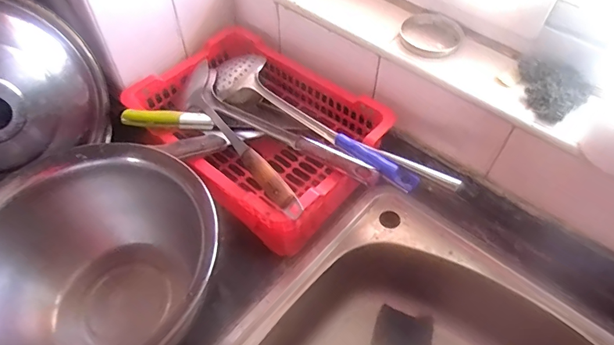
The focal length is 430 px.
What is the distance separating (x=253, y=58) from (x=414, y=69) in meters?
0.26

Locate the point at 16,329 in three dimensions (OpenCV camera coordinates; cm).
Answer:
(-32.4, 17.5, 47.7)

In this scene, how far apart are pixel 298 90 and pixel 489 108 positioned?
1.057ft

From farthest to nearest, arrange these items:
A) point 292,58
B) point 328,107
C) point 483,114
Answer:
point 292,58 > point 328,107 > point 483,114

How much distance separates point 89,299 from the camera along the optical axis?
0.57 m

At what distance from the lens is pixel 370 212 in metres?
0.64

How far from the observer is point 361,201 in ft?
2.13

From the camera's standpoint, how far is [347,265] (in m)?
0.73

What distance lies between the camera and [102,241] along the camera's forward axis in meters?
0.60

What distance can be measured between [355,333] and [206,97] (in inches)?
17.51

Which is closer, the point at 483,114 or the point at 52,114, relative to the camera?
the point at 483,114

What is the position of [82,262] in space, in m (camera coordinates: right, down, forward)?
(-0.312, 0.126, 0.594)

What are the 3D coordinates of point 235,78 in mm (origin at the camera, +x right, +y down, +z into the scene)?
(-112, -147, 665)

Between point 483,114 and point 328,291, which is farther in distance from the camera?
point 328,291

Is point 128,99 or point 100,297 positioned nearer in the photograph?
point 100,297

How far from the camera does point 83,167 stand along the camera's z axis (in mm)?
535

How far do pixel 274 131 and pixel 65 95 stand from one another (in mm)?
312

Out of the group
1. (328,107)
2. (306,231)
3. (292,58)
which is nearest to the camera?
(306,231)

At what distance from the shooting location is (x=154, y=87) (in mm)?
692

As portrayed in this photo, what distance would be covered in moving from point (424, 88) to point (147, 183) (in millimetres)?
406

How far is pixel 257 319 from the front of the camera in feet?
1.79

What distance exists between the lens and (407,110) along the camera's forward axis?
0.64m

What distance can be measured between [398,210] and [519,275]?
0.19m
